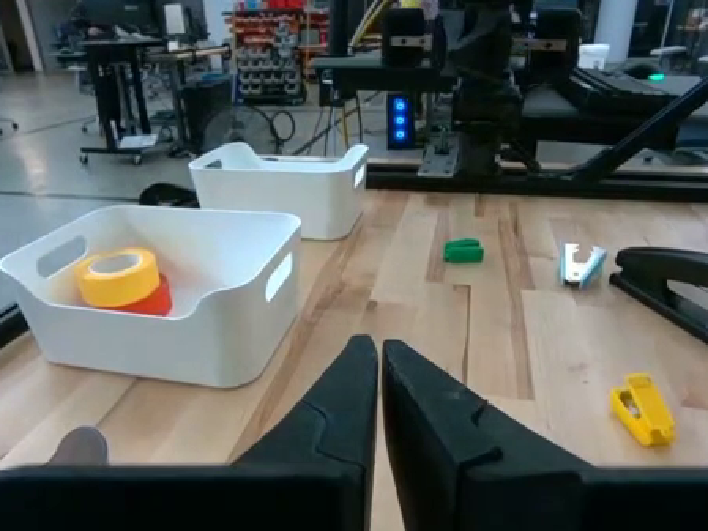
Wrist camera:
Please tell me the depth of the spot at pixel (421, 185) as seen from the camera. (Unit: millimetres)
Maybe 684 mm.
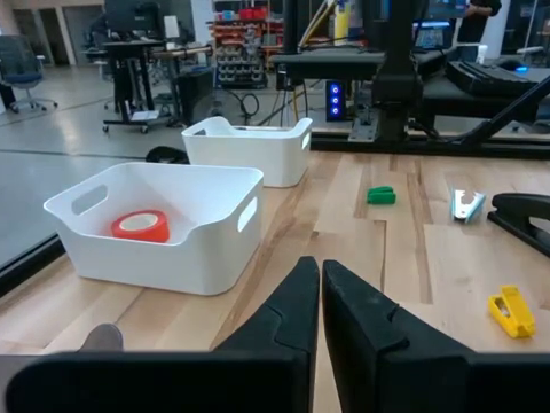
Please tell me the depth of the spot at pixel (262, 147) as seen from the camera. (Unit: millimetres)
Maybe 543 mm.
